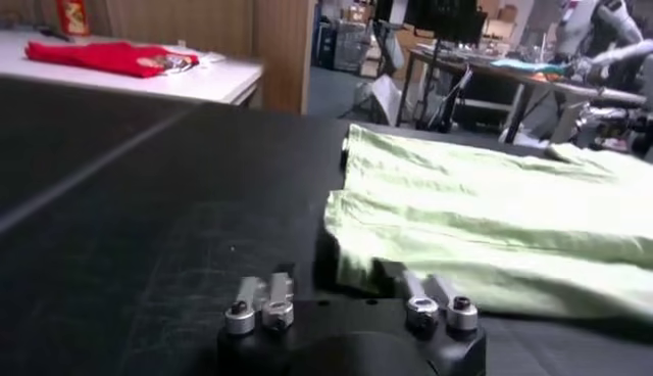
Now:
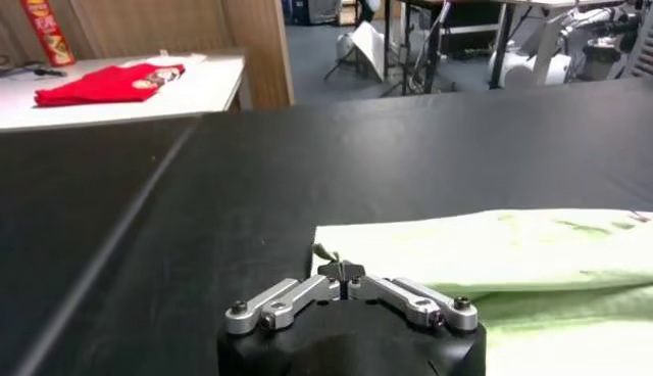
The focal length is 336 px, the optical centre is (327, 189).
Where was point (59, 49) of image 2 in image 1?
[75, 18]
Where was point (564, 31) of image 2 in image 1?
[579, 121]
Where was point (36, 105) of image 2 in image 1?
[25, 57]
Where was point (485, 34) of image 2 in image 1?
[496, 112]
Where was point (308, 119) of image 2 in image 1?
[320, 129]
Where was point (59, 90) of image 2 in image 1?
[57, 49]
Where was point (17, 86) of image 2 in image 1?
[19, 40]
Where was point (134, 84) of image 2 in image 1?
[139, 60]
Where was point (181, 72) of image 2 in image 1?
[193, 62]
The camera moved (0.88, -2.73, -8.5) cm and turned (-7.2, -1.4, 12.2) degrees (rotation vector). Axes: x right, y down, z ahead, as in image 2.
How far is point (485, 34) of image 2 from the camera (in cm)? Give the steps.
In image 1: (496, 112)
Lens distortion: small
Without the rotation = (496, 112) rotated by (7.2, 1.4, -12.2) degrees = (488, 27)
Shift in y = 27 − 34 = -7 px, too small to triangulate
Estimated depth ≈ 362.7 cm
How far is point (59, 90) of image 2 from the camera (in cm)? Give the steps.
In image 1: (57, 49)
Lens distortion: small
Without the rotation = (57, 49) rotated by (7.2, 1.4, -12.2) degrees = (29, 63)
Shift in x = 29 − 59 = -30 px
Pixels from centre = 29 − 327 = -298 px
Depth = (focal length × move right − pixels from centre × move ahead) ÷ shift = (336 × 0.88 − (-298) × (-8.5)) ÷ (-30) = (295.68 − 2533) ÷ (-30) = -2237.32 ÷ (-30) = 74.6 cm
